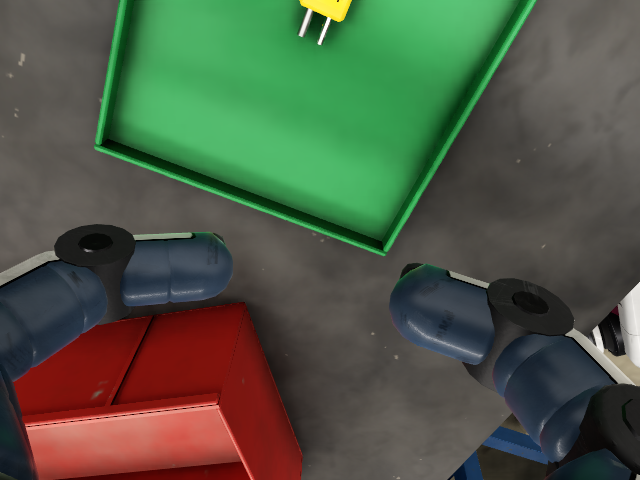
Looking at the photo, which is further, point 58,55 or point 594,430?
point 58,55

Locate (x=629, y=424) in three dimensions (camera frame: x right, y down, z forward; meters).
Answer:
(0.052, 0.031, 0.083)

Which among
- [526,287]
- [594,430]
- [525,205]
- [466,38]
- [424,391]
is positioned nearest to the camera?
[594,430]

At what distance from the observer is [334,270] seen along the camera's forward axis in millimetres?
371

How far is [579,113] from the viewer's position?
30.1 centimetres

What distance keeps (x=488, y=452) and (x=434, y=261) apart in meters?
1.901

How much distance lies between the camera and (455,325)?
4.31 inches

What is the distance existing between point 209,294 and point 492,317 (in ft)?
0.208

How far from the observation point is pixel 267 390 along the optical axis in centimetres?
41.2

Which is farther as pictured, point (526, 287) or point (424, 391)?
point (424, 391)

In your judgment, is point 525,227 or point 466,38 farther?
point 525,227

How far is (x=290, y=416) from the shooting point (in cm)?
46.4

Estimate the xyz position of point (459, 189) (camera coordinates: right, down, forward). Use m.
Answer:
(0.093, -0.034, 0.332)

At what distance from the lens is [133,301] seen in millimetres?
108

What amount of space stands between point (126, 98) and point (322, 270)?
176 millimetres

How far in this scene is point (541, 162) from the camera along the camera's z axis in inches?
12.56

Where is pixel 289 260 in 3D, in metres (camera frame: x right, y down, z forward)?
(-0.023, 0.015, 0.368)

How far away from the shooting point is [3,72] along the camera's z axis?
0.301 metres

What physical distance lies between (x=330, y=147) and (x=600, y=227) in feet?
0.642

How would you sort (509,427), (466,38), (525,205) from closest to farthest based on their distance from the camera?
1. (466,38)
2. (525,205)
3. (509,427)

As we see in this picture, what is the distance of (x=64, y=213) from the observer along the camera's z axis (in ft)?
1.158

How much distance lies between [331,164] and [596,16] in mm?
169

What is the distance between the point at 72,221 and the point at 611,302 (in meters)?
0.404
